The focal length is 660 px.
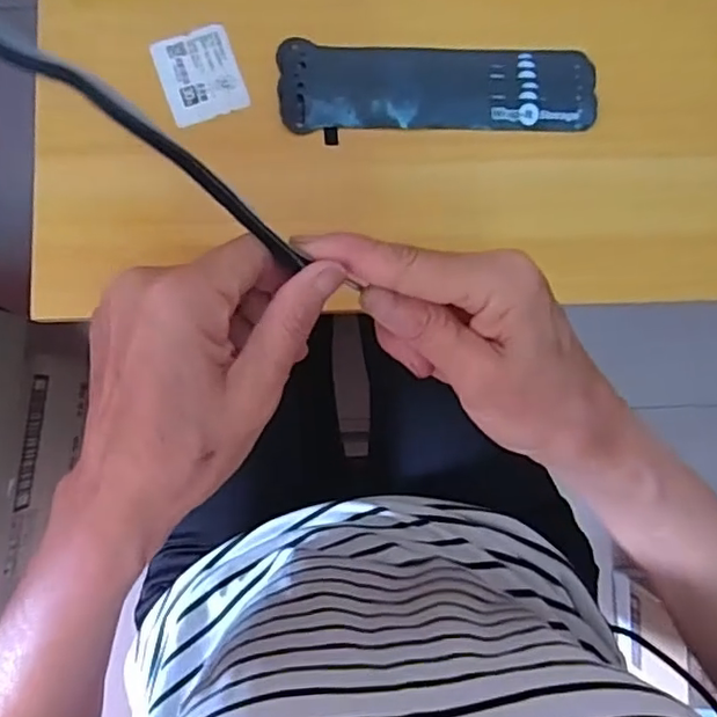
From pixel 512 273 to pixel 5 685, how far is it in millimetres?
239

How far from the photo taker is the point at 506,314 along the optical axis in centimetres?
23.5

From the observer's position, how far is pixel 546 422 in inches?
9.42

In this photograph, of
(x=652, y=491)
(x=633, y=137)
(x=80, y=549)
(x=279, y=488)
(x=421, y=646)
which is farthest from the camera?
(x=279, y=488)

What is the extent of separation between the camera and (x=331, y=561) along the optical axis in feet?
1.253

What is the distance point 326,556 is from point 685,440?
1.013m

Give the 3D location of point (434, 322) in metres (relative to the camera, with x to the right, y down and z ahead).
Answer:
(0.028, -0.014, 0.247)

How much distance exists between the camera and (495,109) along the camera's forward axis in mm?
420

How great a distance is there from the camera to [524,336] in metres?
0.232

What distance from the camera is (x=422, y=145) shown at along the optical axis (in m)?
0.450

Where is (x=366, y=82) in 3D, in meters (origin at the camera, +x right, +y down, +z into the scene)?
(0.005, -0.177, 0.417)

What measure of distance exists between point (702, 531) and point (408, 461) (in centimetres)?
27.7

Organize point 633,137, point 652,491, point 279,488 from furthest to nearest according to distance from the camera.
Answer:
point 279,488 > point 633,137 > point 652,491

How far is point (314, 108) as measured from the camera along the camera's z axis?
0.410 metres

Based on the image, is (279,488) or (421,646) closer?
(421,646)

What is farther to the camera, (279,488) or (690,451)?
(690,451)

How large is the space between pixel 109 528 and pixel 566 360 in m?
0.167

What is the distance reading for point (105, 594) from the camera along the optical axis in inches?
9.09

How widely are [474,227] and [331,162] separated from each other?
13.0cm

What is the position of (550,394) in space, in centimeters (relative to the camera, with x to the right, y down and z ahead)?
(6.7, 1.2, 23.4)

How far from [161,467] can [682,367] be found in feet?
3.722

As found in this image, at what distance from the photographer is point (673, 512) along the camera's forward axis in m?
0.258

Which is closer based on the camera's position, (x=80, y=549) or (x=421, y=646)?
(x=80, y=549)
